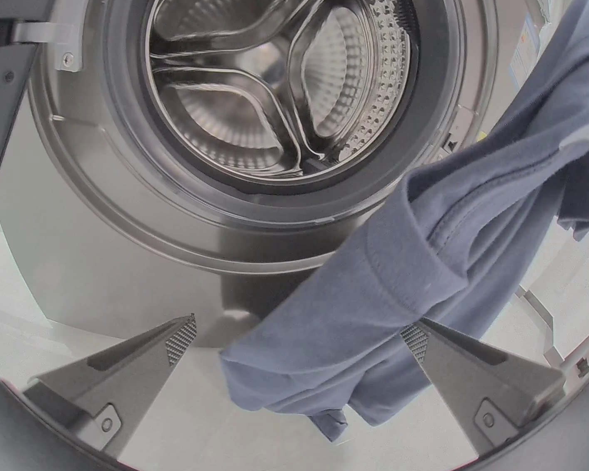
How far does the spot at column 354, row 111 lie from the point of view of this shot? ~43.7cm
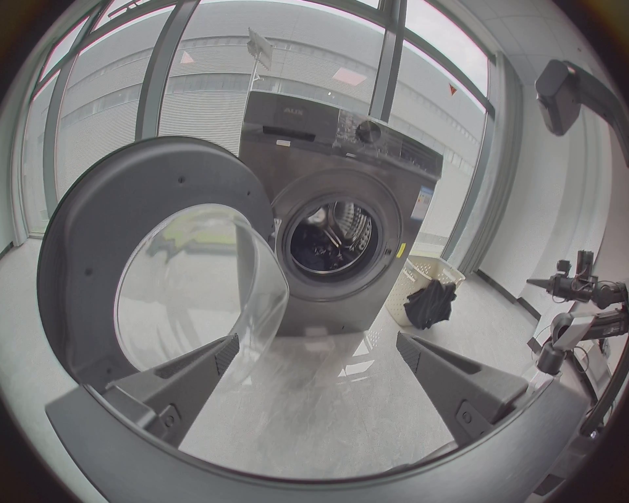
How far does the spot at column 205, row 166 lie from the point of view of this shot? ~16.7cm
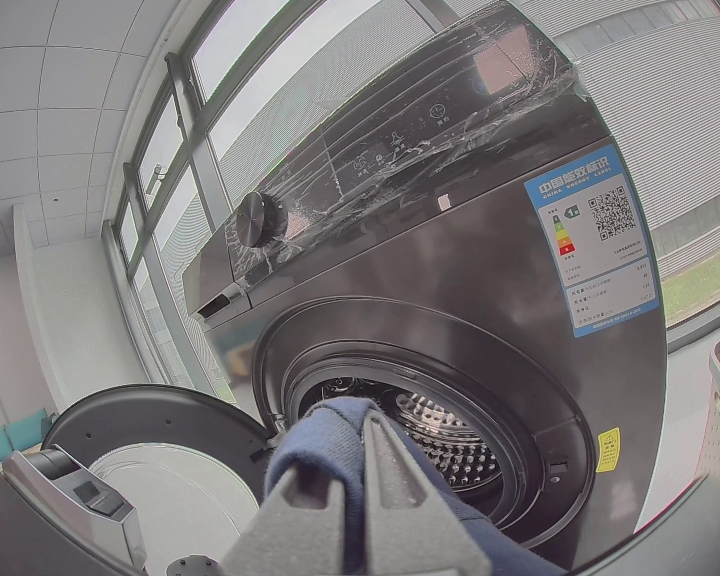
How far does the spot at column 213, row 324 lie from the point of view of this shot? ~38.5cm
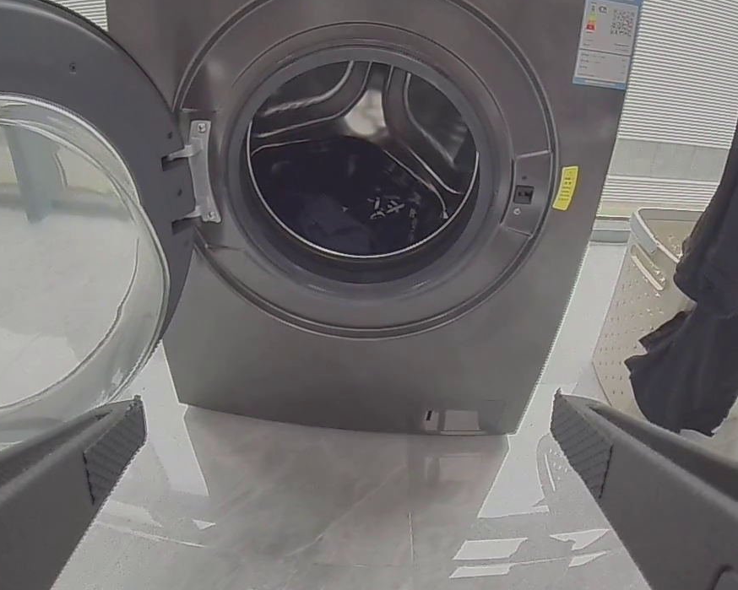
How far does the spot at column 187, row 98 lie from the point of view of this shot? ~42.9cm
